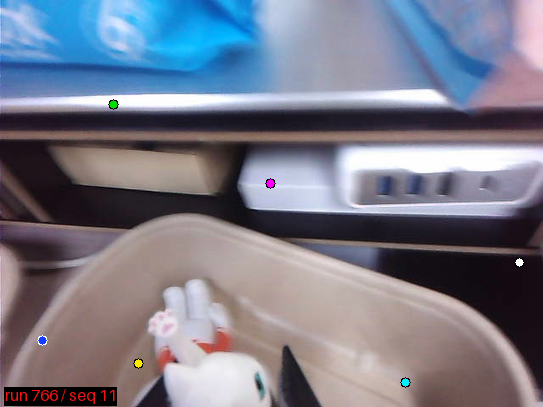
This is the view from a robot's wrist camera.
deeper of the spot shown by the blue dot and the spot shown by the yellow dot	the spot shown by the yellow dot
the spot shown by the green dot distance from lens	0.150m
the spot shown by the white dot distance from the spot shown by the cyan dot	0.077m
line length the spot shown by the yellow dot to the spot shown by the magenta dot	0.111m
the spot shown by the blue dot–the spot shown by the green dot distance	0.102m
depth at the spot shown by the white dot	0.180m
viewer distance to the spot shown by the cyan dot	0.168m
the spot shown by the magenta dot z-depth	0.191m
